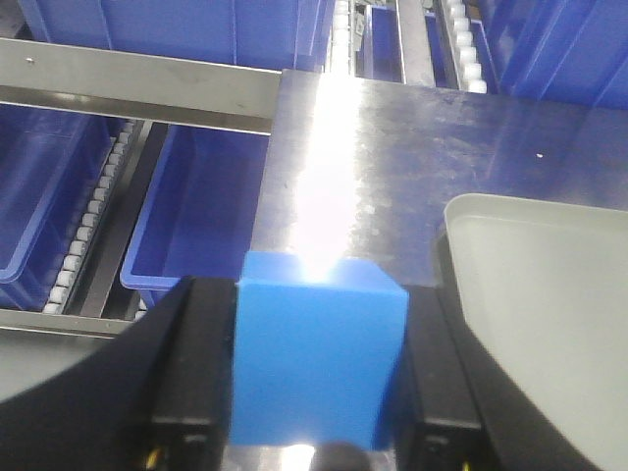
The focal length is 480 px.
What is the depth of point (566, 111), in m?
0.520
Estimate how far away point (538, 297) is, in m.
0.343
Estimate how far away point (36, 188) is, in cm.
103.1
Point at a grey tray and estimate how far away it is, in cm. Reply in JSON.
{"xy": [550, 294], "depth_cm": 34.7}
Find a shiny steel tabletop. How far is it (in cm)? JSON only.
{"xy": [392, 157], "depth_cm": 43.2}
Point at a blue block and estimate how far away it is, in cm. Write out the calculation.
Pixel: (320, 352)
Endpoints: (314, 443), (324, 266)
Size in the image = √((324 - 314)² + (443 - 266)²) = 177 px
Actual size ≈ 3.7 cm
Depth = focal length × actual size / size in the image = 480 × 3.7 / 177 = 10.0 cm
